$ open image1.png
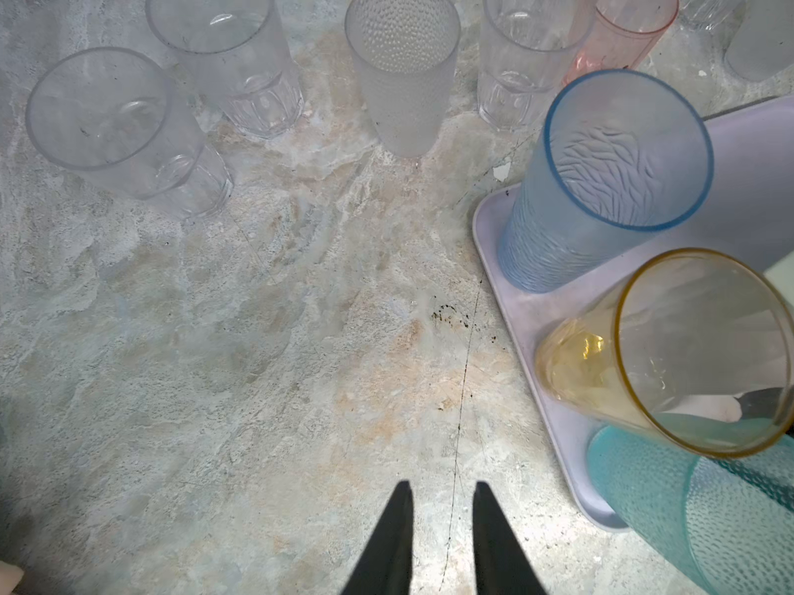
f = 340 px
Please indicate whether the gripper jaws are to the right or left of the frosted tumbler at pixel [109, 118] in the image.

right

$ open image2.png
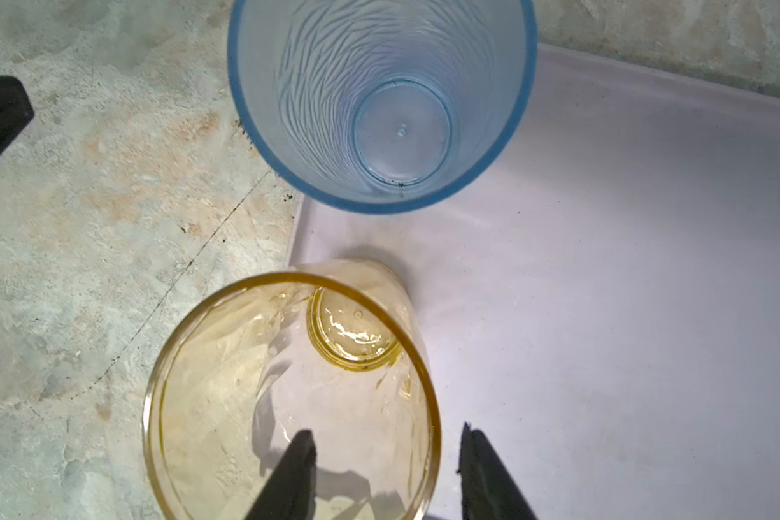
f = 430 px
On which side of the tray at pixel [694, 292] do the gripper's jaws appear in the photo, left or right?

left

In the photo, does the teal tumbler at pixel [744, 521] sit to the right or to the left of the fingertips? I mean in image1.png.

right

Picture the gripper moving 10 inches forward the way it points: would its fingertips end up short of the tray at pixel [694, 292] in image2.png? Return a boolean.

False

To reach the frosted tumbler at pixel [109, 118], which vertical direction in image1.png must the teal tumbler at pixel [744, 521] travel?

up

